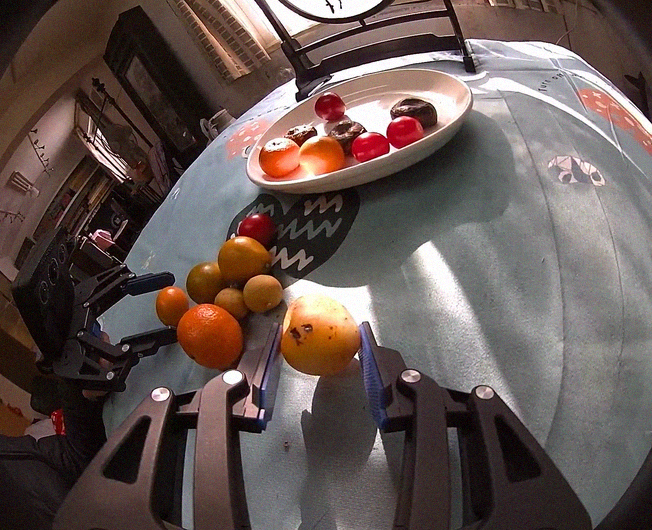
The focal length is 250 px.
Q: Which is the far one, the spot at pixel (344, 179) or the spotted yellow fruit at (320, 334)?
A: The spot at pixel (344, 179), I'd say.
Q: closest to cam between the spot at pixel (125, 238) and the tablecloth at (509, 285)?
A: The tablecloth at (509, 285) is the nearer one.
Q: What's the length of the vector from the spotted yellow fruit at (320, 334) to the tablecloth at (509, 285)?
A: Close to 9.8cm.
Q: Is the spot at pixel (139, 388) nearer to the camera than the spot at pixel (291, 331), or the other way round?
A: The spot at pixel (291, 331) is the nearer one.
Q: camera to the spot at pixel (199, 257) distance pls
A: 26.4cm or so.
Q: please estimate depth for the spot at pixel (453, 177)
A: 15.6cm from the camera.
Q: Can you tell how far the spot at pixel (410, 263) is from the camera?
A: Somewhere near 13.8cm.
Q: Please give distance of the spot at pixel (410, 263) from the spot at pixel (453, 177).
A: I get 7.9cm.
